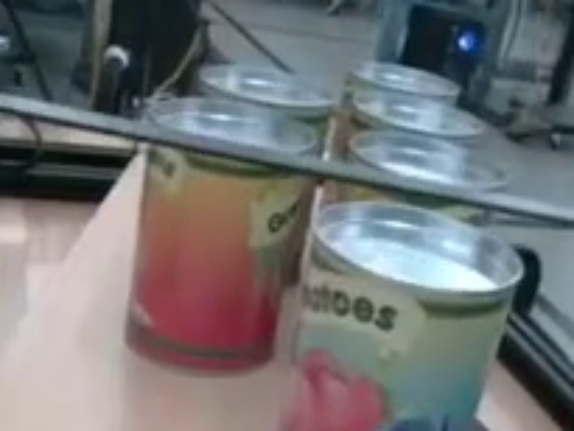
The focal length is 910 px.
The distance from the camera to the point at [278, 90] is 447 mm.
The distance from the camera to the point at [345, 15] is 4643 mm.
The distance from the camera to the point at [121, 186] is 580 mm.
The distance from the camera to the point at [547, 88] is 4645 mm.
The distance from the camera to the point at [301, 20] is 4647 mm.
